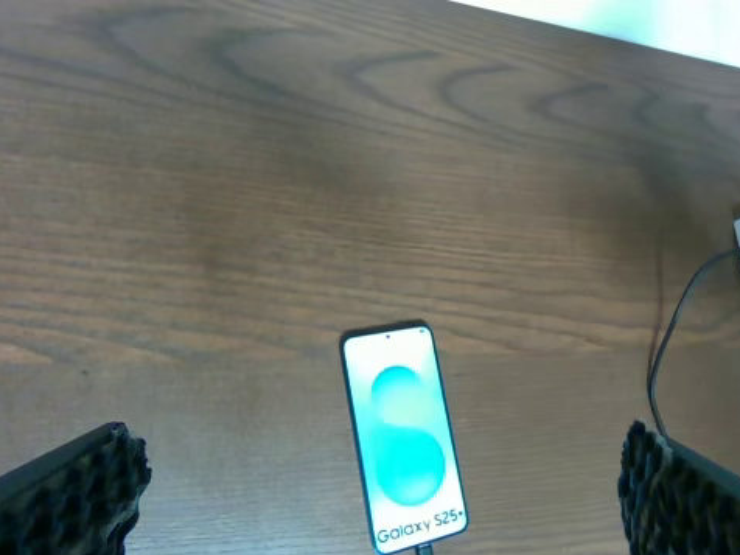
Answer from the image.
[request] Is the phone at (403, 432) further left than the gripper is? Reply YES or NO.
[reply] NO
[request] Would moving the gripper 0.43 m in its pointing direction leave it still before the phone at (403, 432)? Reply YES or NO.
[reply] NO
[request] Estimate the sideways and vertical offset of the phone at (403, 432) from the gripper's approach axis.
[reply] right 0.012 m / down 0.196 m
